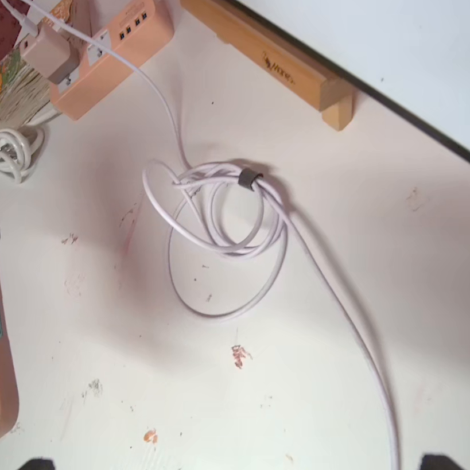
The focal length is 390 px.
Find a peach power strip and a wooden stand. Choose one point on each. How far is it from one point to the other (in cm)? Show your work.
Peach power strip: at (140, 31), depth ~ 40.6 cm
Wooden stand: at (309, 79), depth ~ 23.8 cm
Offset across the image ~ 18.6 cm
Depth offset = 40.6 - 23.8 = 16.8 cm
Distance = sqrt(offset across the image**2 + depth offset**2) = sqrt(18.6**2 + 16.8**2) = 25.1 cm
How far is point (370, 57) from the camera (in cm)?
21.0
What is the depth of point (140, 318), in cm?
33.0
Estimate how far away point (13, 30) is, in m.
0.68
